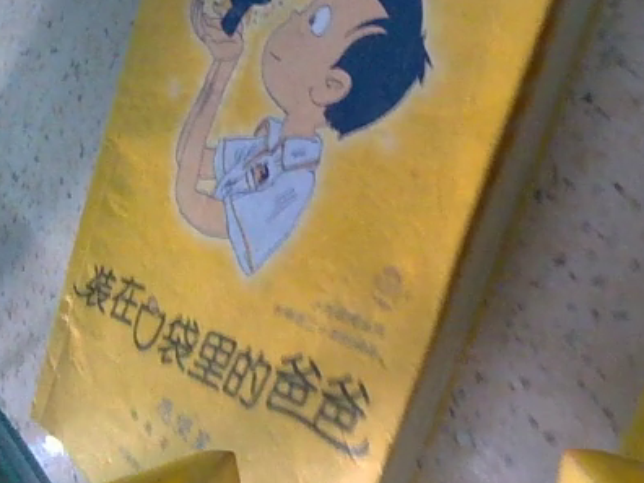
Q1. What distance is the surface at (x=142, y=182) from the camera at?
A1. 20.3 cm

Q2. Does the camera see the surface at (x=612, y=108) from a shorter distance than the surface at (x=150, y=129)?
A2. yes

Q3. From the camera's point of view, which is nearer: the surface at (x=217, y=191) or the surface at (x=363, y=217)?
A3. the surface at (x=363, y=217)

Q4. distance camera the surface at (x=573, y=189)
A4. 13.1 cm

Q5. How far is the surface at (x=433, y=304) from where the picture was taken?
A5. 12.7 cm

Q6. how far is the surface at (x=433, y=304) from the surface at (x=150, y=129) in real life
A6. 11.6 cm

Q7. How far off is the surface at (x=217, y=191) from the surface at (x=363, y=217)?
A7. 5.3 cm

